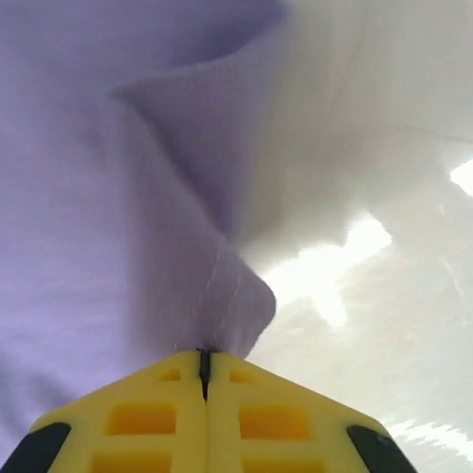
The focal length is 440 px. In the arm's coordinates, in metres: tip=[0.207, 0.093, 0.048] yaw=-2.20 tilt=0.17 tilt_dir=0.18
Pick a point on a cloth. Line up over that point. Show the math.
Cloth: at (54, 108)
Where the gripper would land: (211, 357)
Offset right in the image ≈ -0.045 m
Offset up in the image ≈ 0.051 m
Image right, in the arm's axes = (cos(yaw), sin(yaw)) = (cos(-2.20), sin(-2.20)) = (-0.589, -0.808)
Image up, in the arm's axes = (-sin(yaw), cos(yaw)) = (0.808, -0.589)
Move = offset right × image right + offset up × image up = -0.045 × (-0.589, -0.808) + 0.051 × (0.808, -0.589) = (0.068, 0.006) m
Goal = tip + move = (0.207, 0.093) + (0.068, 0.006) = (0.275, 0.099) m
Distance to move = √(0.068² + 0.006²) = 0.068 m
Lined up to begin with (within 0.02 m)? 0.068 ≥ 0.02, so no
